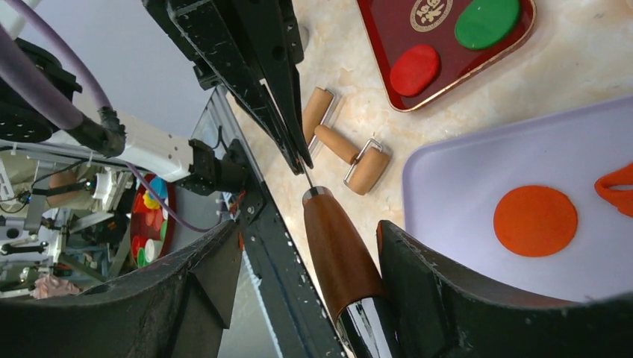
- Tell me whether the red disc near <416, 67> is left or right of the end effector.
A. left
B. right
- B
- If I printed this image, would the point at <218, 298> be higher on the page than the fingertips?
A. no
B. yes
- A
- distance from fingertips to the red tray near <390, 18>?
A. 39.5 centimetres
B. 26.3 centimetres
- A
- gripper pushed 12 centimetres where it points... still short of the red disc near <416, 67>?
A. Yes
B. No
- A
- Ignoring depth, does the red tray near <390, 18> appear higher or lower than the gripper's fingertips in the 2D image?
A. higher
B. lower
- A
